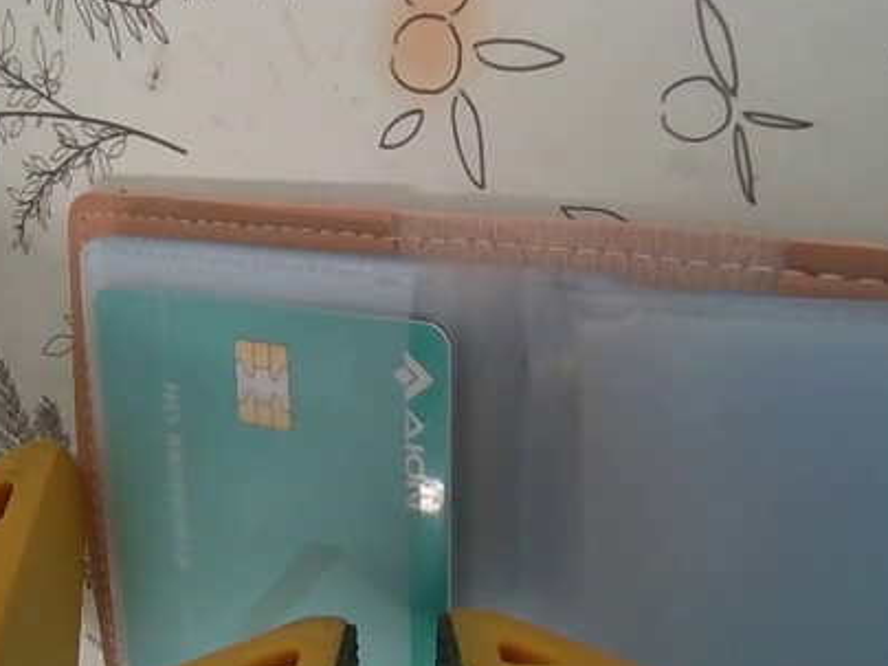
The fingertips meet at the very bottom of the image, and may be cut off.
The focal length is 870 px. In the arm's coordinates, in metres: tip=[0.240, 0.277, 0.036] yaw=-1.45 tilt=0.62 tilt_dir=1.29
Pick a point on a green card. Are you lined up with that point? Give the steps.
Green card: at (264, 453)
Where the gripper would land if lowered straight down: (448, 612)
Error right in the image ≈ -0.025 m
Error up in the image ≈ 0.016 m
Image right, in the arm's axes = (cos(yaw), sin(yaw)) = (cos(-1.45), sin(-1.45)) = (0.121, -0.993)
Image up, in the arm's axes = (-sin(yaw), cos(yaw)) = (0.993, 0.121)
Move = error right × image right + error up × image up = -0.025 × (0.121, -0.993) + 0.016 × (0.993, 0.121) = (0.013, 0.027) m
Goal = tip + move = (0.240, 0.277) + (0.013, 0.027) = (0.253, 0.304) m
Length of the move = √(0.013² + 0.027²) = 0.030 m
Lined up (within 0.02 m)? 0.030 ≥ 0.02, so no
